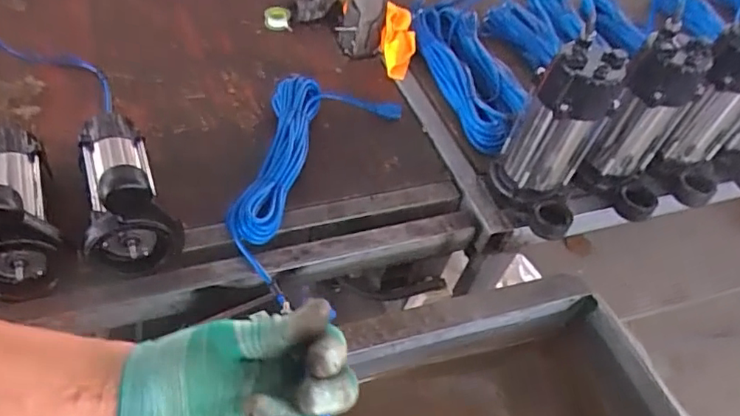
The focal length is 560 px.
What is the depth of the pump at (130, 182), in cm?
75.0
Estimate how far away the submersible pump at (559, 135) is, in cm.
78.4
